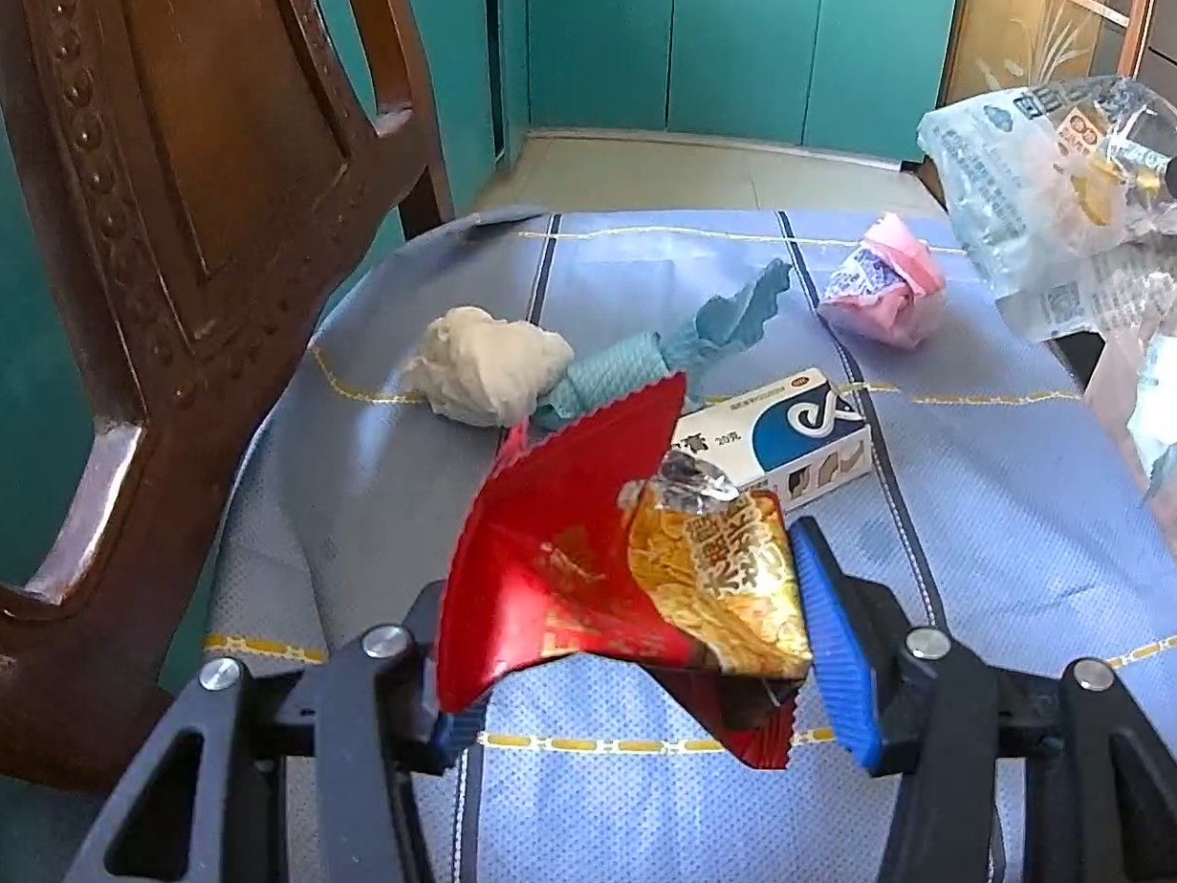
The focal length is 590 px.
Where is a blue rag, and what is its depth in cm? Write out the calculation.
Position in the image: (728, 323)
Endpoints: (545, 428), (777, 312)
Apparent span = sqrt((777 - 545)^2 + (428 - 312)^2) = 259 px
Actual span: about 11.0 cm
Depth = focal length * actual span / apparent span = 590 * 11.0 / 259 = 25.1 cm
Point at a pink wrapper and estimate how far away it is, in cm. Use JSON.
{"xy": [882, 293], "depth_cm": 26.4}
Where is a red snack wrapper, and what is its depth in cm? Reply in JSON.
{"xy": [542, 582], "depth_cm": 8.4}
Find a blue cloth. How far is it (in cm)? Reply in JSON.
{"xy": [595, 828], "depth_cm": 13.3}
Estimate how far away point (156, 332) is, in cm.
12.1
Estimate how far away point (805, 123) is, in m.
1.618
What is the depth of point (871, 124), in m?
1.603
